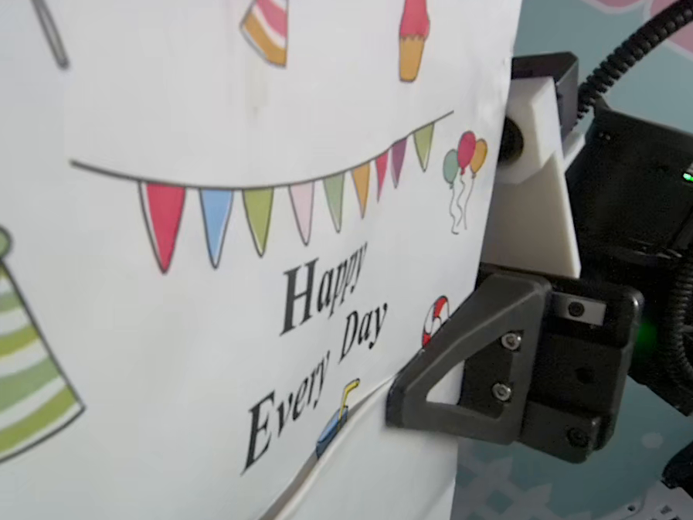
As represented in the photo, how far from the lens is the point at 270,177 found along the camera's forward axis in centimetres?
9.8

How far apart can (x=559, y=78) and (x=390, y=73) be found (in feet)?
0.353

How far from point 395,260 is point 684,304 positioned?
19.3cm

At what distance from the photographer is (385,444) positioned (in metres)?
0.184

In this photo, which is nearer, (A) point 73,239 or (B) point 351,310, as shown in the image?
(A) point 73,239

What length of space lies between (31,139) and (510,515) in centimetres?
86.0

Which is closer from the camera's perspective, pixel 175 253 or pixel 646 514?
pixel 175 253

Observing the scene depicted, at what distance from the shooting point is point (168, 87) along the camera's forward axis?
70 mm

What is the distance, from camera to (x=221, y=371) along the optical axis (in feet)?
0.306

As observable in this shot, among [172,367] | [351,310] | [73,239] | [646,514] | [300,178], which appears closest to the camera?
[73,239]

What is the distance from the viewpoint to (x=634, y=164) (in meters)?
0.280

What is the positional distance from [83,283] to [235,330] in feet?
0.125

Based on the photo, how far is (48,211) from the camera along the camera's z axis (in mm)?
55

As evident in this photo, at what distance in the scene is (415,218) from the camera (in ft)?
0.558

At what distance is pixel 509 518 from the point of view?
2.596 feet

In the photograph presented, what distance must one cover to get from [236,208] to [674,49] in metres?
0.685

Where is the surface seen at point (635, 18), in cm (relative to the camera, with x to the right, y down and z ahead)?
(28.4, -23.0, 65.3)

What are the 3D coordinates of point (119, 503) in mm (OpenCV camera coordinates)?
(-35, 36, 73)

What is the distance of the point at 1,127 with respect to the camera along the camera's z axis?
0.049m

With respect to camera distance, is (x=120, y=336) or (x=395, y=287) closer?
(x=120, y=336)

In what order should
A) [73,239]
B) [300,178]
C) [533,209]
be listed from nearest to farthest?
[73,239] < [300,178] < [533,209]

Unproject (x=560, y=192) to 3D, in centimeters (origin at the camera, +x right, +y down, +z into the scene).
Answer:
(7.8, -2.3, 23.1)
